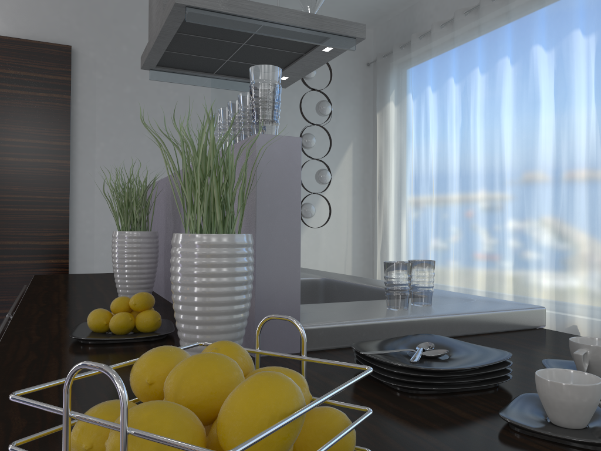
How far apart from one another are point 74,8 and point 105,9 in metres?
0.23

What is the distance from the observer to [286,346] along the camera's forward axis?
1.07 m

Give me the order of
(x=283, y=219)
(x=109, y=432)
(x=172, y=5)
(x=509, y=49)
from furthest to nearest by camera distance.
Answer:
(x=509, y=49) > (x=172, y=5) > (x=283, y=219) > (x=109, y=432)

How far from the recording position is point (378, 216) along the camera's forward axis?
5.87 m

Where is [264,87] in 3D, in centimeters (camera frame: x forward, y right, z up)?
(110, -8, 29)

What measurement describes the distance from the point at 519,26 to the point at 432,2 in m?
1.37

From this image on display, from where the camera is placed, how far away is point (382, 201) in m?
5.84

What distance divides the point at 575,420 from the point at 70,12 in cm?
440

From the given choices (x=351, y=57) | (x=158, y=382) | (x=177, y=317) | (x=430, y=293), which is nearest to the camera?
(x=158, y=382)

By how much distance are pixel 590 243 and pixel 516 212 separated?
2.18 feet

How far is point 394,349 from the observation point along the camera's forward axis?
3.05 ft

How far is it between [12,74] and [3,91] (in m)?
0.14

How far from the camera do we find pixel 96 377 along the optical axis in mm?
887

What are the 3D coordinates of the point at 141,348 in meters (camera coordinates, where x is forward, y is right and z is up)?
(1.10, -0.34, -0.26)

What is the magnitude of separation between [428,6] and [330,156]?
184cm

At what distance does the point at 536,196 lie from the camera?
3997 mm

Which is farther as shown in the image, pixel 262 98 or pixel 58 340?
pixel 58 340

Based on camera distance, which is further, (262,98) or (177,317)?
(262,98)

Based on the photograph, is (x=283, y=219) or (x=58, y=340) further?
(x=58, y=340)

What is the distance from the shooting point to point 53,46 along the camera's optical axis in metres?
3.91

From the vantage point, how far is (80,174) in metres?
4.04

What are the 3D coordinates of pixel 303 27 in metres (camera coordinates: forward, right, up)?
(2.37, 0.01, 0.90)

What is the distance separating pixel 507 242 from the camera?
422 centimetres
